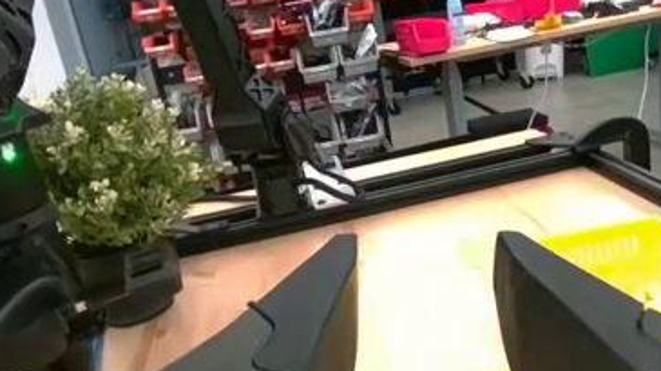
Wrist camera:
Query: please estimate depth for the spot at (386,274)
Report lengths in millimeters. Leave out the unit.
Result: 542
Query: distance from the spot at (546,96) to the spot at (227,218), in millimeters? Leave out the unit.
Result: 3895
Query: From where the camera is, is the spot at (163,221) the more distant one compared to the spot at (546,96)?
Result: No
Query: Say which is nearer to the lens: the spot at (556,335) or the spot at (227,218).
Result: spot at (556,335)
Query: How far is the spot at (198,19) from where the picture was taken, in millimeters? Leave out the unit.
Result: 559
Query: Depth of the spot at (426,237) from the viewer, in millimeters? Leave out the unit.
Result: 598
